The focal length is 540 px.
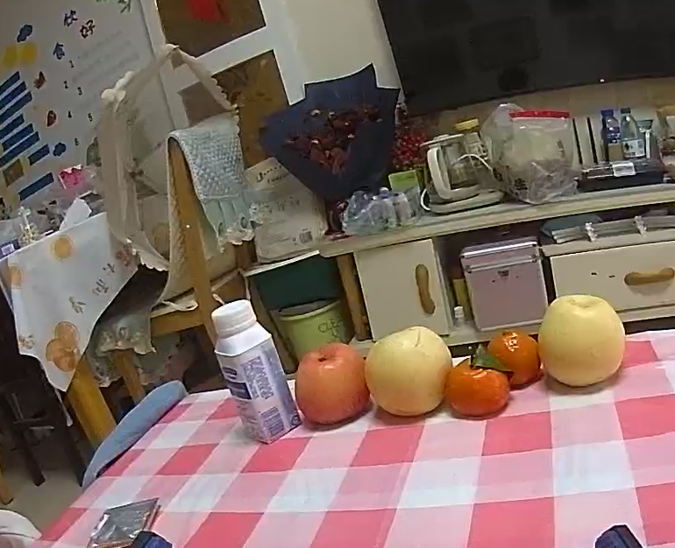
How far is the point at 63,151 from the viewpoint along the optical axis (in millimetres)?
2257

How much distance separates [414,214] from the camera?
154.1 cm

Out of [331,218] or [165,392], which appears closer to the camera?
[165,392]

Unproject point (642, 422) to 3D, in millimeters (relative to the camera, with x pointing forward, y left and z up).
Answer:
(355, -234, -106)

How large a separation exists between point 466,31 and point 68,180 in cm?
138.6

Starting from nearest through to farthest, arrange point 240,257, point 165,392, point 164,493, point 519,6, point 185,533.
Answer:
point 185,533, point 164,493, point 165,392, point 519,6, point 240,257

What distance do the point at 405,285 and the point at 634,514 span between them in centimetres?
130.0

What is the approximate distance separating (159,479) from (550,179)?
1.230 meters

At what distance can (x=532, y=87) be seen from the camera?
60.56 inches

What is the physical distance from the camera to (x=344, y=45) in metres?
1.738

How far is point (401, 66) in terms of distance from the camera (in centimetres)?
165.4

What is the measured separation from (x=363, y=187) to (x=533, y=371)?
123.6 centimetres

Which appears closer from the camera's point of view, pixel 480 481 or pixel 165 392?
pixel 480 481

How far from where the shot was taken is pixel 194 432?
586 millimetres

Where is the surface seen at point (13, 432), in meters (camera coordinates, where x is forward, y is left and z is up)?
(1.653, 1.197, -0.504)

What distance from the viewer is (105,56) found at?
6.720ft

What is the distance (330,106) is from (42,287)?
1.036 meters

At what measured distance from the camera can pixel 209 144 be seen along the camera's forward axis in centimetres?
156.2

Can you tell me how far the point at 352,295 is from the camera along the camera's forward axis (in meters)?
1.662

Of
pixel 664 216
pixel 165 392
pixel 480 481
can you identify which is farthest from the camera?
pixel 664 216

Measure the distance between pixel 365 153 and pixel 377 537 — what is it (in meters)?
1.388

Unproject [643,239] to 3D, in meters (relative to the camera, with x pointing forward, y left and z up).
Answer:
(1.299, -0.815, 0.127)

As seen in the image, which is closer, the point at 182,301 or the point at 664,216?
the point at 664,216
